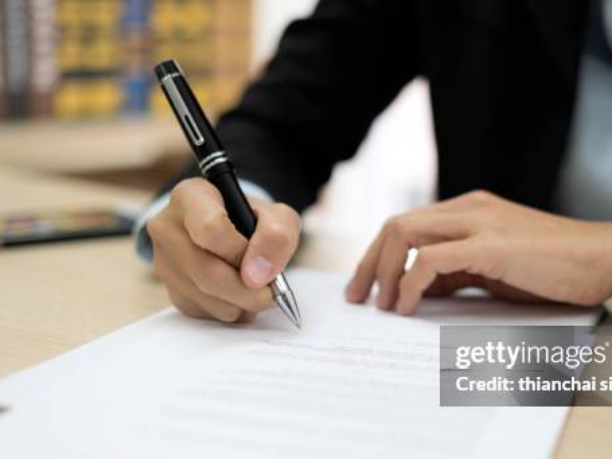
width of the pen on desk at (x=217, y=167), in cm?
around 1.2 centimetres
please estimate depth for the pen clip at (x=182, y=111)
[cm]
around 56.9 centimetres
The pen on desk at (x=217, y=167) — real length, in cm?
around 13.2 centimetres
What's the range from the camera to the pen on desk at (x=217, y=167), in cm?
around 56.3 centimetres
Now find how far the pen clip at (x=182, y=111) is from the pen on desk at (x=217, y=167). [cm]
around 3.1 centimetres
